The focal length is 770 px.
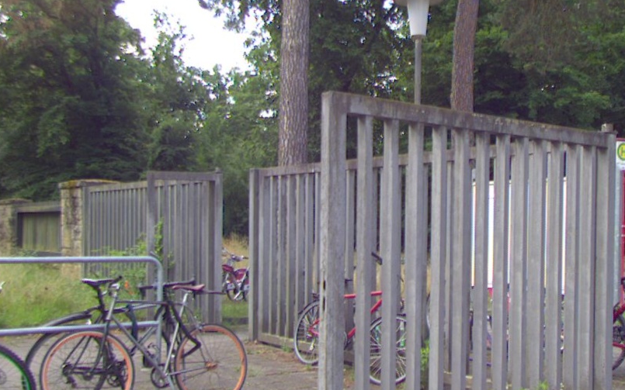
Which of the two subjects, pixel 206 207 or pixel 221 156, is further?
pixel 221 156

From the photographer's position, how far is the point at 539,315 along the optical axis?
17.2 feet

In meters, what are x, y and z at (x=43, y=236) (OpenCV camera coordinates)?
(-6.34, 0.96, 18.61)

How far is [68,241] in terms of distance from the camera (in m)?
15.4

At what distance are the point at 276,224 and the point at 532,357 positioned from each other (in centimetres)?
418

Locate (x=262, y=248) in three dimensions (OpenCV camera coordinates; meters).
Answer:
(-0.60, 0.64, 9.48)

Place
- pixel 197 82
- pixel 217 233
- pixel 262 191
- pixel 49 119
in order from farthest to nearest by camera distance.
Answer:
pixel 197 82 > pixel 49 119 > pixel 217 233 > pixel 262 191

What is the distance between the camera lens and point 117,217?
536 inches

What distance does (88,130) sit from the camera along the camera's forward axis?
182ft

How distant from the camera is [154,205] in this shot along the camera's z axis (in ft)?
34.4

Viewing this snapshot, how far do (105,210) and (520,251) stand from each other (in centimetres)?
1029

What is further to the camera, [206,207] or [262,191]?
[206,207]

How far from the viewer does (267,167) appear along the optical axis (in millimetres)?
9630

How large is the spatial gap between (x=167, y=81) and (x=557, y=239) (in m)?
75.7

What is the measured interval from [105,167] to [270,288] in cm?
3949

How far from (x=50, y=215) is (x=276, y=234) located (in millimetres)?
10326

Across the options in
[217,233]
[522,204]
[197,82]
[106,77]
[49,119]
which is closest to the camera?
[522,204]

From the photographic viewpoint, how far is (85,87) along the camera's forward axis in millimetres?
51367

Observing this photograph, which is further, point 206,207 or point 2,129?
point 2,129

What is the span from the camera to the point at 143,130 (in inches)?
1784

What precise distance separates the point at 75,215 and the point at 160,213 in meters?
3.64

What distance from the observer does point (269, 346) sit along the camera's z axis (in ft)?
29.5

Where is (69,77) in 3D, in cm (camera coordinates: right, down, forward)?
(-1570, -727, 5144)
